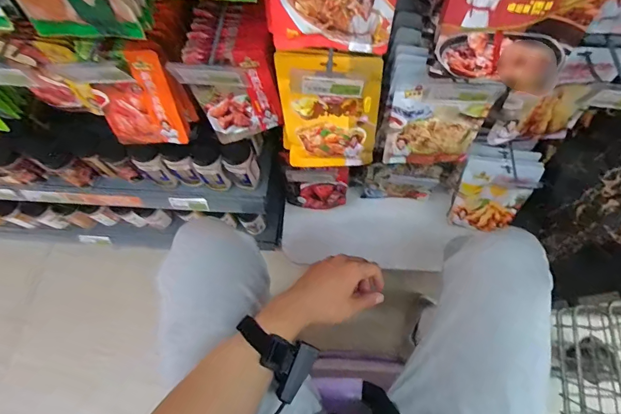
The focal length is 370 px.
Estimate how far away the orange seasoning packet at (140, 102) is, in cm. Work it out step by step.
Edge pixels: (90, 91), (184, 91)
Real span ≈ 14.7 cm
Span in pixels = 184 - 90 = 94 px
Distance from the camera = focal length * real span / span in pixels = 370 * 14.7 / 94 = 57.9 cm
